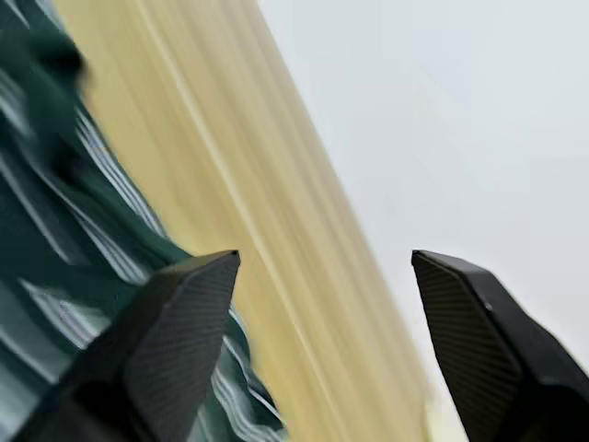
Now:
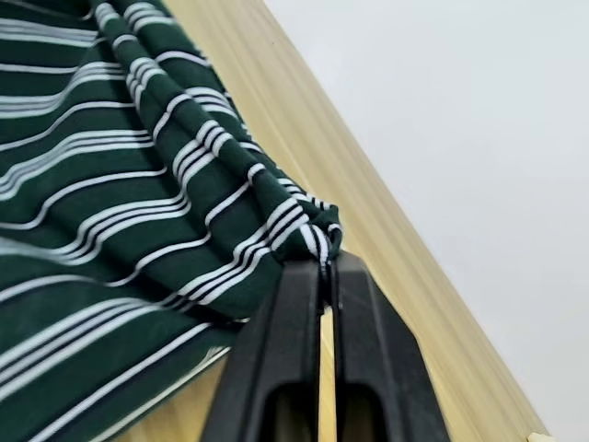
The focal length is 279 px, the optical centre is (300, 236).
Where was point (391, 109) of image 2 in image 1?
[344, 56]
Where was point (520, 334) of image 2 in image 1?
hidden
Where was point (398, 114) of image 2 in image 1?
[351, 65]
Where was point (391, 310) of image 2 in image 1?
on the gripper
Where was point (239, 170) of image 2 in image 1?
moved
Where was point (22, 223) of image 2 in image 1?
out of view
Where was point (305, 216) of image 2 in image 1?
moved
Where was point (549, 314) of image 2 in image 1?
hidden
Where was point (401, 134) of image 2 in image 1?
[350, 92]
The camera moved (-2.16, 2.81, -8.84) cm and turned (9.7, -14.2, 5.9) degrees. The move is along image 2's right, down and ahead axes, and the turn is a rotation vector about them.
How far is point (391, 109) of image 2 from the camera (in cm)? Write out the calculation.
Same point in image 1: (344, 56)
Lens distortion: small
Corrected for the turn = (344, 56) rotated by (-9.7, 14.2, -5.9) degrees = (395, 102)
Disparity in y = 102 - 109 = -7 px, too small to triangulate
Depth by eye: about 60.0 cm
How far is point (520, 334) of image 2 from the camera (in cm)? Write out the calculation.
Same point in image 1: hidden, so can't triangulate
Depth by eye: about 50.8 cm
